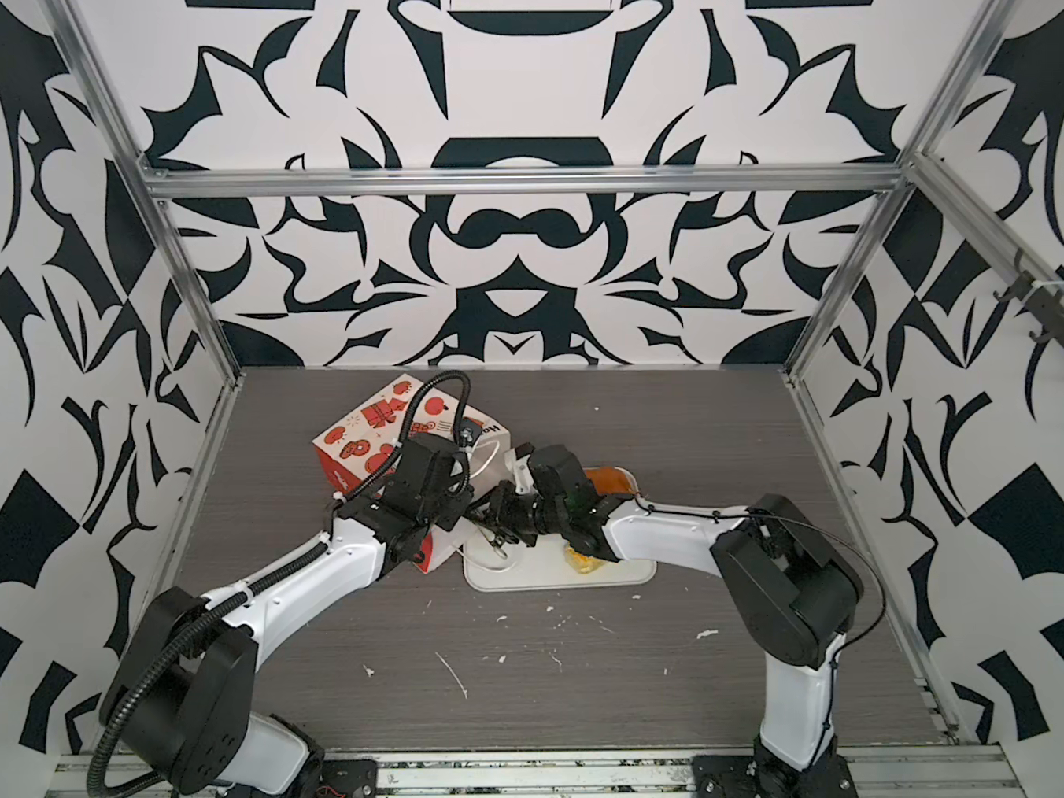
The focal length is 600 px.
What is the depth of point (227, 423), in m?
1.193
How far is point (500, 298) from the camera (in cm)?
114.7
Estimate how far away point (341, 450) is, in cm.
96.4
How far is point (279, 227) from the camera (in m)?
1.030
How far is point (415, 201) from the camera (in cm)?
100.6
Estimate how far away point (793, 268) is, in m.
1.100
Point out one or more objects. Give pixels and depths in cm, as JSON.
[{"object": "aluminium cage frame", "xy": [900, 175], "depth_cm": 93.4}]
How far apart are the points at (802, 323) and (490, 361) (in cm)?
62.9
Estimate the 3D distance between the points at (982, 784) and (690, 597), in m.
0.409
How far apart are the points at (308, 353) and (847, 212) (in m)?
1.039
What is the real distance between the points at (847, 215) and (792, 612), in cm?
80.6
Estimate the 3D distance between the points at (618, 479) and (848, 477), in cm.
45.6
